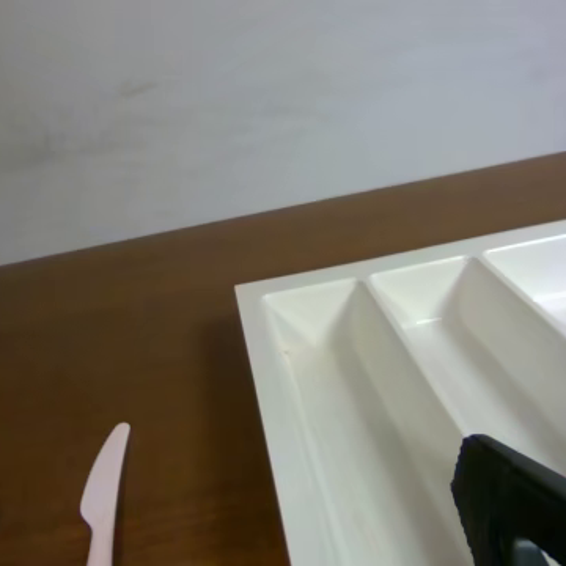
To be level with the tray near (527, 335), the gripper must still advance 0.196 m.
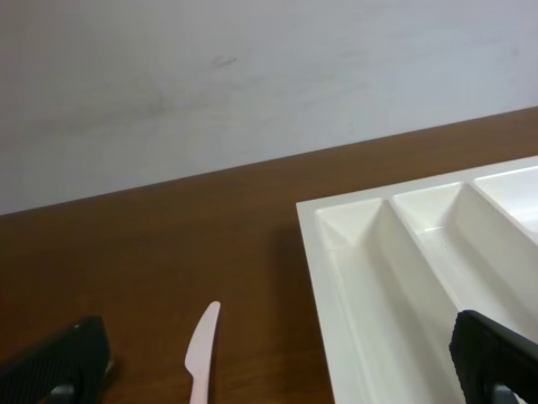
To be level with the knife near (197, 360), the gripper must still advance 0.140 m.
